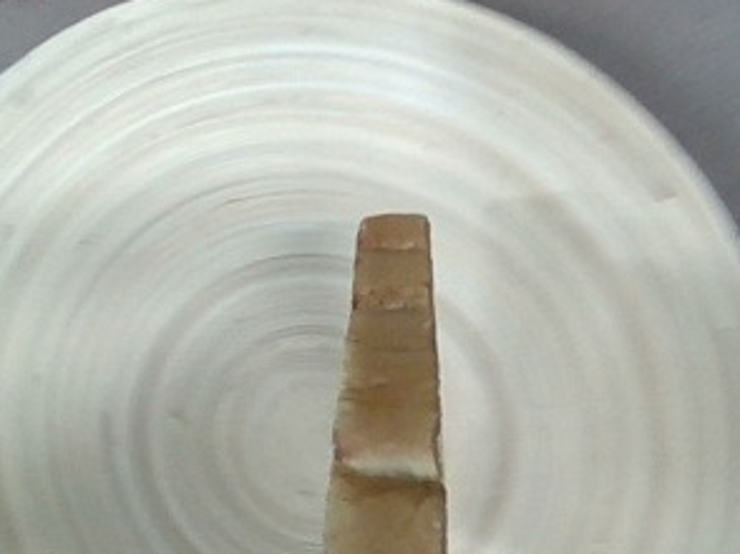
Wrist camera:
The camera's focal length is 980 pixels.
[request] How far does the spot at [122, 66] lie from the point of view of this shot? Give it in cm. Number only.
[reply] 30.0
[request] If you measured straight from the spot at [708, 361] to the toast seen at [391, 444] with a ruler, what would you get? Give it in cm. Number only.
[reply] 18.4
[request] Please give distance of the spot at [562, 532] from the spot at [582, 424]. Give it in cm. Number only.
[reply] 3.8
